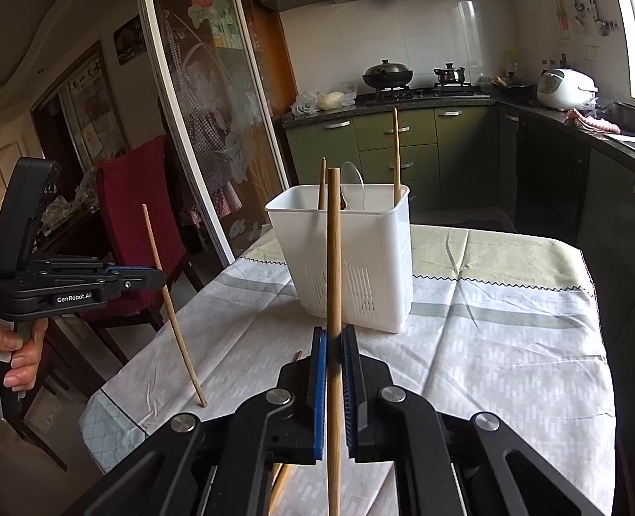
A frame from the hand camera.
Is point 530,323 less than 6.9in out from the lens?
No.
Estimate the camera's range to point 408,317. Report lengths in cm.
Approximately 35.1cm.
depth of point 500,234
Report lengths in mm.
Approximately 440mm.
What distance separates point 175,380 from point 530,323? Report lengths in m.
Approximately 0.448m.
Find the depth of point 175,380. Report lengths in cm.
Approximately 34.4cm.
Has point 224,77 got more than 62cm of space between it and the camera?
Yes.
